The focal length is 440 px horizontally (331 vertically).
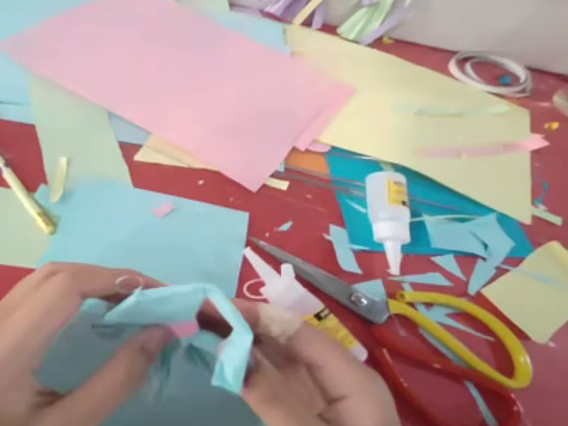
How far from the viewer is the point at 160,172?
327mm

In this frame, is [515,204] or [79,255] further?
[515,204]

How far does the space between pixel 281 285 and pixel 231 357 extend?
10.2cm

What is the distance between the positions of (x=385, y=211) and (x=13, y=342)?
0.278m

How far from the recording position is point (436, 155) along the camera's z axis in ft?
1.467

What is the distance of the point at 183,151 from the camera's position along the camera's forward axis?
0.340 meters

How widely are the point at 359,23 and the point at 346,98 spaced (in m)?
0.147

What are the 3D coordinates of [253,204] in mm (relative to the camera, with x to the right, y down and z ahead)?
(-24, -9, 344)

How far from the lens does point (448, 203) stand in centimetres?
42.1

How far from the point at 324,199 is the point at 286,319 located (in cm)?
17.1

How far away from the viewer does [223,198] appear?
1.103 feet

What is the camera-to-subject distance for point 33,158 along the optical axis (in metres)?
0.291

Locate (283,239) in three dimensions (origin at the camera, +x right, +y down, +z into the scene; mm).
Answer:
(-3, 24, 341)

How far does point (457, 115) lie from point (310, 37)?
19.0 centimetres

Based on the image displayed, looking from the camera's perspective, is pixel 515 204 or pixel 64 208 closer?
pixel 64 208

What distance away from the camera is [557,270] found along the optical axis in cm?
42.6

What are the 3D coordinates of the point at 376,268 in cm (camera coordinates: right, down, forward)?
(6.3, 5.0, 36.1)

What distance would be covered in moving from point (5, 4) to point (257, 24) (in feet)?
0.866

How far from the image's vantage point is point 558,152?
0.528 meters

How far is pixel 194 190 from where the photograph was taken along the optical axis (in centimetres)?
33.1
